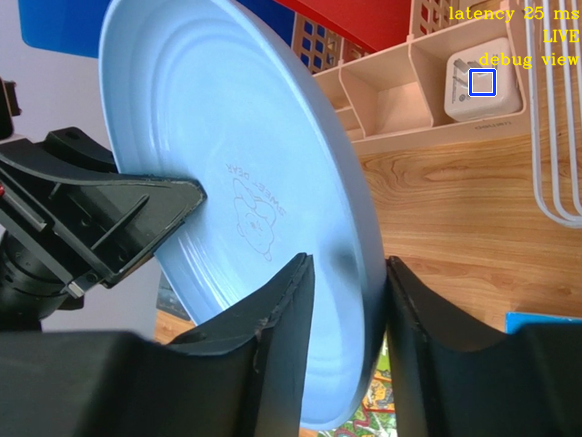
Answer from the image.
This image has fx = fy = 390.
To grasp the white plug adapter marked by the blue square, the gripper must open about 2.2in.
